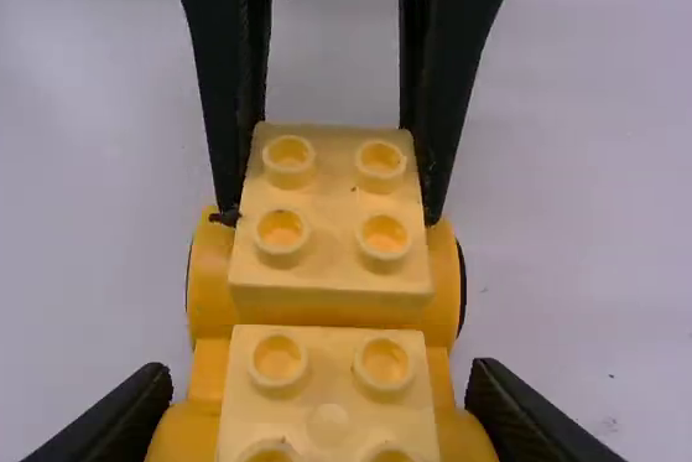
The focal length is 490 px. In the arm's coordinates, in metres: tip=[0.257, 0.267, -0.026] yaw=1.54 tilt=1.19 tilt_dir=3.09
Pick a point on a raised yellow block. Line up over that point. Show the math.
Raised yellow block: at (327, 206)
Where the gripper would land: (325, 389)
Error right in the image ≈ -0.002 m
Error up in the image ≈ 0.019 m
Image right, in the arm's axes = (cos(yaw), sin(yaw)) = (cos(1.54), sin(1.54)) = (0.031, 1.000)
Image up, in the arm's axes = (-sin(yaw), cos(yaw)) = (-1.000, 0.031)
Move = error right * image right + error up * image up = -0.002 * (0.031, 1.000) + 0.019 * (-1.000, 0.031) = (-0.019, -0.001) m
Target = tip + move = (0.257, 0.267) + (-0.019, -0.001) = (0.238, 0.266) m
Length of the move = sqrt((-0.019)^2 + (-0.001)^2) = 0.019 m
Already lined up (within 0.02 m)? 0.019 < 0.02, so yes
